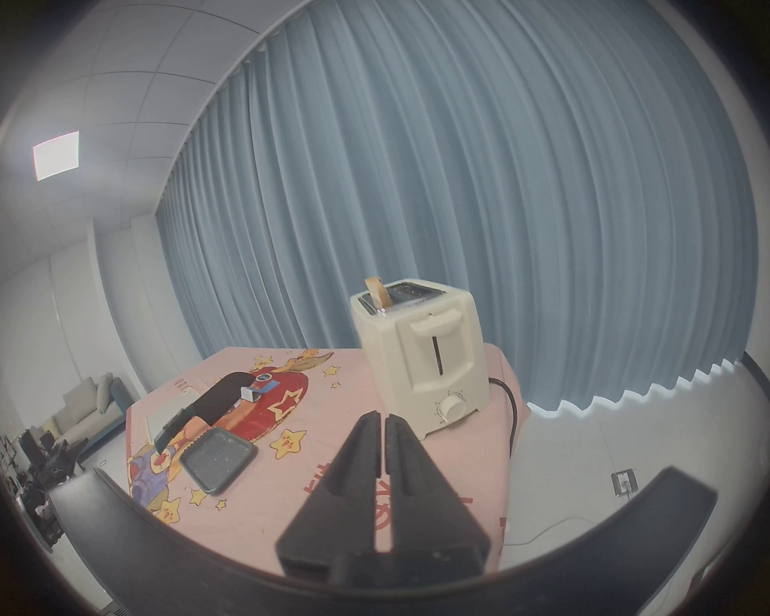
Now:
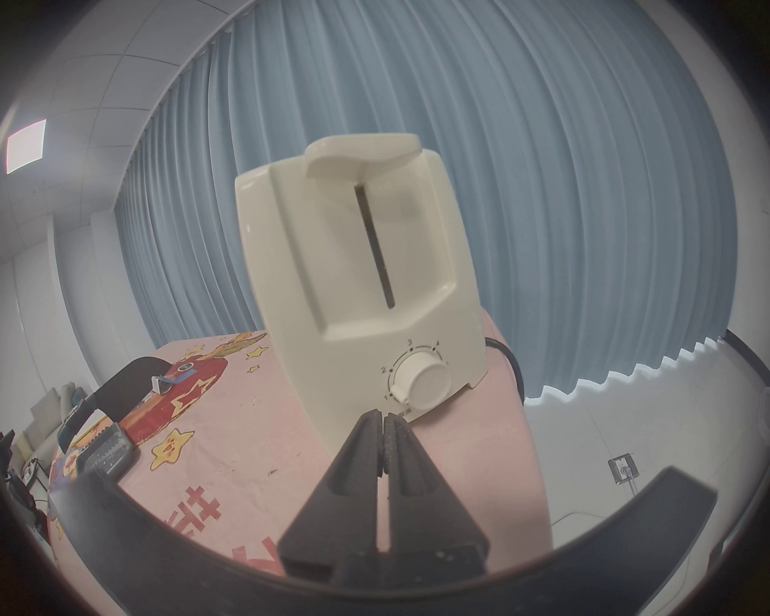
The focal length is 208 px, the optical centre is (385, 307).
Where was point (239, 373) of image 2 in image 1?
[324, 388]
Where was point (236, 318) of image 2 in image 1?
[283, 325]
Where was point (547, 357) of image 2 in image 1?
[564, 374]
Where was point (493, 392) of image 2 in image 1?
[493, 412]
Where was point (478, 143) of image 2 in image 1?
[510, 180]
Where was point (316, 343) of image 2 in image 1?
[413, 391]
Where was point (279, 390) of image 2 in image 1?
[363, 402]
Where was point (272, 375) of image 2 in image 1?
[354, 391]
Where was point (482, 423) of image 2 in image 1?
[484, 428]
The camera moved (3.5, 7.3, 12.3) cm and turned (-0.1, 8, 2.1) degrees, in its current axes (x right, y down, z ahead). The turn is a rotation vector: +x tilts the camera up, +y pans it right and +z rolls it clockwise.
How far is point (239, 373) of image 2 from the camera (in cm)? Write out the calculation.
Match in image 1: (324, 388)
Lens distortion: too large to triangulate
Depth by eye ≈ 24.9 cm
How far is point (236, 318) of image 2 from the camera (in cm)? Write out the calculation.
Match in image 1: (283, 325)
Lens distortion: too large to triangulate
Depth by eye ≈ 116.3 cm
